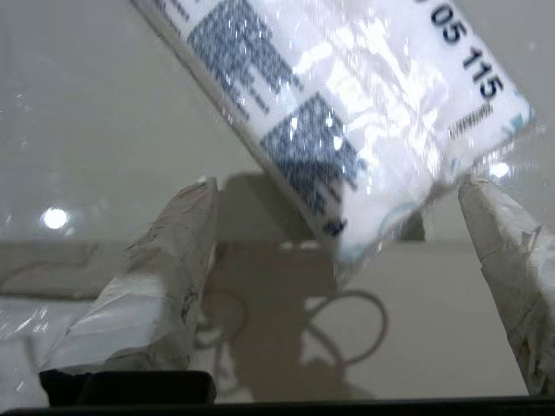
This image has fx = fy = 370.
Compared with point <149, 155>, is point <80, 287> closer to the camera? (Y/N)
N

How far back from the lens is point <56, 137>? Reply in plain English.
It's roughly 19.5 cm from the lens.

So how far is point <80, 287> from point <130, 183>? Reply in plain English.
Just about 27.3 cm.

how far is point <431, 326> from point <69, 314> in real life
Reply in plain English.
Best guess: 36.7 cm.

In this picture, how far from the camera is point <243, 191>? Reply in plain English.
18.8 cm or so.

